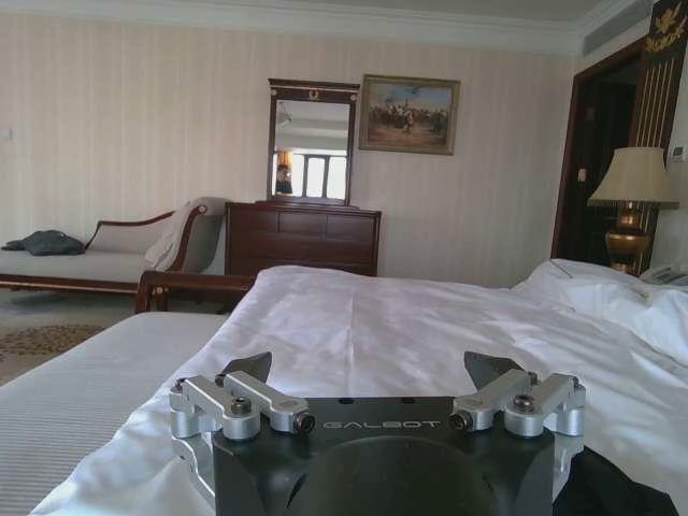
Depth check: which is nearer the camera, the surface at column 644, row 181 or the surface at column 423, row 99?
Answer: The surface at column 644, row 181.
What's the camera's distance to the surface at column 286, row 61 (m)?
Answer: About 3.40 m.
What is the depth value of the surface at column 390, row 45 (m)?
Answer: About 3.40 m.
